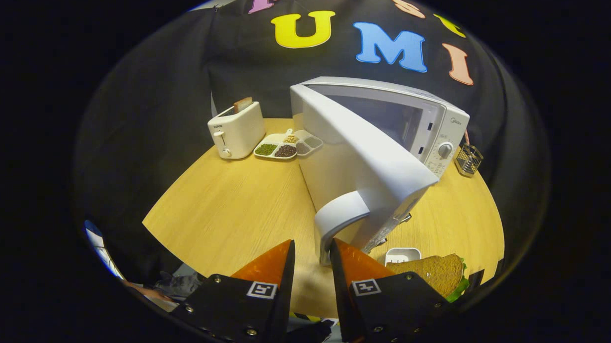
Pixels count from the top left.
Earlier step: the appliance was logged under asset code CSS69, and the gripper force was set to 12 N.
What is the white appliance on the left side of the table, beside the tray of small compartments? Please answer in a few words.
A toaster
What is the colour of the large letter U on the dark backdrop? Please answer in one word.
Yellow
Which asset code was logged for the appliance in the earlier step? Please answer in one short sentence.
The appliance was logged under asset code CSS69.
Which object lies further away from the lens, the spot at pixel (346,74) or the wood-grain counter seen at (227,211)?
the spot at pixel (346,74)
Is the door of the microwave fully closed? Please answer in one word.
No
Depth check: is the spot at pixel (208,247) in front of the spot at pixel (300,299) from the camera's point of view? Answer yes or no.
no
